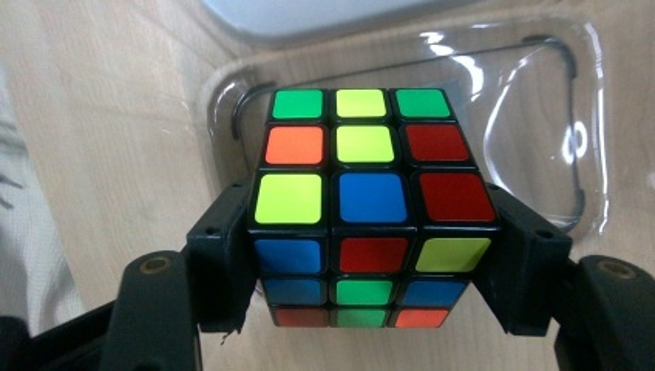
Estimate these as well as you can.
Seen from the camera, the spot at pixel (260, 39) lies at a depth of 6.2 inches.
Seen from the camera, the scrambled puzzle cube at (371, 207) lies at a depth of 3.0 inches.
Seen from the camera, the spot at pixel (556, 113) lies at a depth of 6.7 inches.
Seen from the camera, the spot at pixel (218, 325) lies at a depth of 3.0 inches.
Seen from the camera, the spot at pixel (130, 53) lies at a depth of 6.2 inches.
Seen from the camera, the spot at pixel (48, 246) lies at a depth of 6.9 inches.
